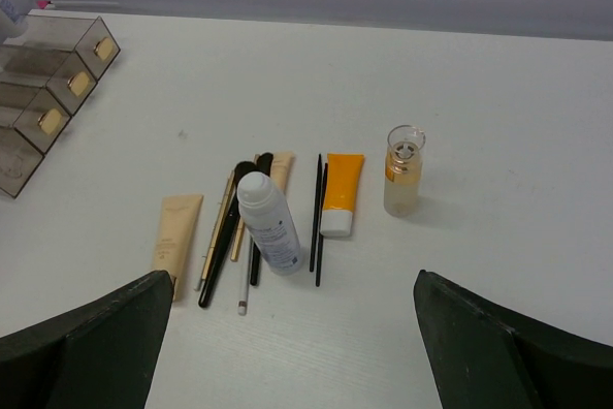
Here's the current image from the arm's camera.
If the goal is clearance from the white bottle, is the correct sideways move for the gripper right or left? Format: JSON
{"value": "right"}
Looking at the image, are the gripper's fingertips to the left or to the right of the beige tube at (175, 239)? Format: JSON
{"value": "right"}
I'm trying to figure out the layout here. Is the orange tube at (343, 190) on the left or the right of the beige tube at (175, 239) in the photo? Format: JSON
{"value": "right"}
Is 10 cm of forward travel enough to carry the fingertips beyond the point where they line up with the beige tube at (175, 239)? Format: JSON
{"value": false}
